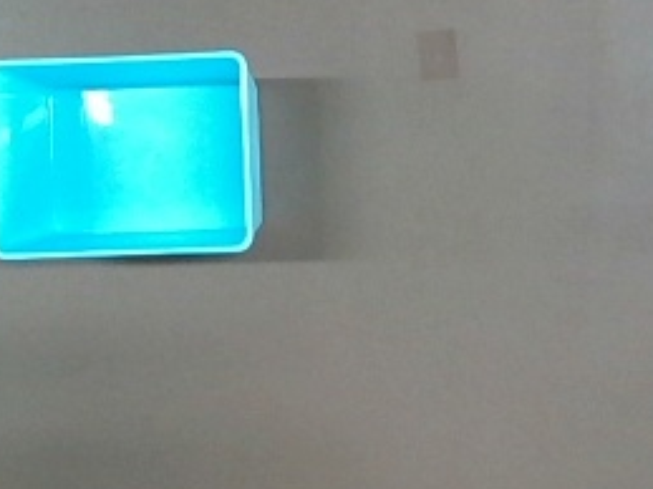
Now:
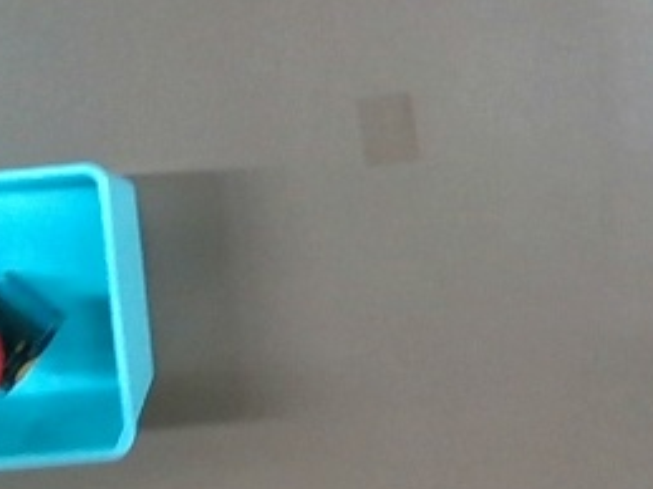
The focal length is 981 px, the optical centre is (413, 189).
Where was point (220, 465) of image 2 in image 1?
[306, 290]
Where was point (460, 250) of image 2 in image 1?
[486, 143]
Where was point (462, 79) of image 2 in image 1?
[493, 20]
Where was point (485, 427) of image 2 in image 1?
[499, 274]
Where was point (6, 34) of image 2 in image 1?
out of view
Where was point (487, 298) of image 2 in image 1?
[505, 179]
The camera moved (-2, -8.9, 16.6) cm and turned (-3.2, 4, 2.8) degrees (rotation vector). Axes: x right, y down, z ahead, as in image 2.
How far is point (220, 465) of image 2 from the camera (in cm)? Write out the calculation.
Same point in image 1: (306, 290)
Lens distortion: small
With the camera's turn undone = (306, 290) rotated by (3.2, -4, -2.8) degrees = (240, 242)
Parallax in y = 242 - 465 = -223 px
Pixels from centre = 242 - 189 = 53 px
Depth = (focal length * move down - pixels from centre * move ahead) / parallax = (981 * (-8.9) - 53 * 16.6) / (-223) = (-8730.9 - 879.8) / (-223) = -9610.7 / (-223) = 43.1 cm
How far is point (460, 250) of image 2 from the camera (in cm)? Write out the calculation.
Same point in image 1: (486, 143)
Lens distortion: small
With the camera's turn undone = (486, 143) rotated by (3.2, -4, -2.8) degrees = (414, 86)
Parallax in y = 86 - 250 = -164 px
Pixels from centre = 86 - 189 = -103 px
Depth = (focal length * move down - pixels from centre * move ahead) / parallax = (981 * (-8.9) - (-103) * 16.6) / (-164) = (-8730.9 - (-1709.8)) / (-164) = -7021.1 / (-164) = 42.8 cm
